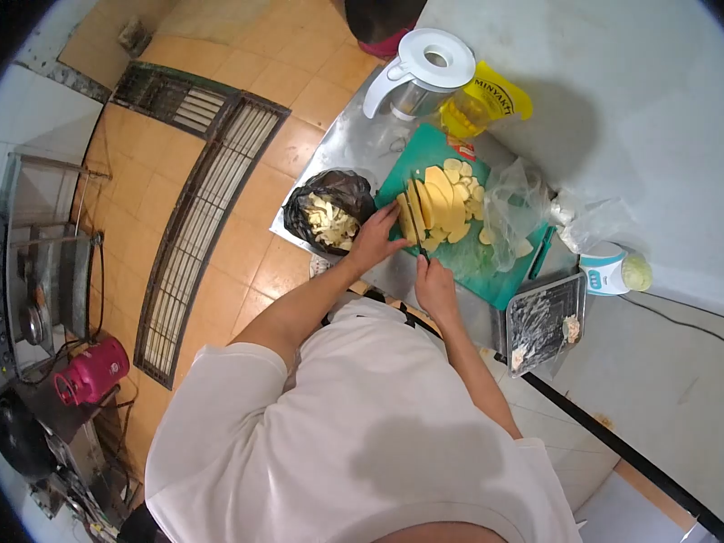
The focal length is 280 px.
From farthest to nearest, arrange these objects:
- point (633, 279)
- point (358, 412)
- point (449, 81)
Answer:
point (633, 279)
point (449, 81)
point (358, 412)

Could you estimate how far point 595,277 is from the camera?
649 millimetres

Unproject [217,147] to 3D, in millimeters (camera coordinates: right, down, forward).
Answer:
(-825, -708, 1319)

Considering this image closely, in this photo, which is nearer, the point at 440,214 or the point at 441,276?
the point at 441,276

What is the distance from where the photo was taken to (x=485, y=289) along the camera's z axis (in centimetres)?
66.2

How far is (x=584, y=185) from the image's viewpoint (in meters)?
0.512

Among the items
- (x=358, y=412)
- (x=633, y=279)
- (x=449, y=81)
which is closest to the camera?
(x=358, y=412)

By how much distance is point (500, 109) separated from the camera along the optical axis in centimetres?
42.9

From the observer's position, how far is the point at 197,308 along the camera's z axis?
1.361 meters

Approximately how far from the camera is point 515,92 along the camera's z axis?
37.5cm

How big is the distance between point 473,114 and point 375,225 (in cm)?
34.8

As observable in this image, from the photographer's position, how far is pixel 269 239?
4.601 ft

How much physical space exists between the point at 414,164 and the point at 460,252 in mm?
237

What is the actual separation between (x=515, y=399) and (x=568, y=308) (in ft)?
4.636

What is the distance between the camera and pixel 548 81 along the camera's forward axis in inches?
12.86

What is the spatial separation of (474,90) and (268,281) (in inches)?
51.68

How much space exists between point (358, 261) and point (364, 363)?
0.253m

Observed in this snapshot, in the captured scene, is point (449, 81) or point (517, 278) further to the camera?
point (517, 278)

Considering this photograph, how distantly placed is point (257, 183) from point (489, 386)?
4.489ft

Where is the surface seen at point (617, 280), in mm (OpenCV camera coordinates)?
(758, 17, 568)

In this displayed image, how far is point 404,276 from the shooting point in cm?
72.1

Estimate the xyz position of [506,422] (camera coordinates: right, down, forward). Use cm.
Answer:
(24.1, 25.2, 37.2)
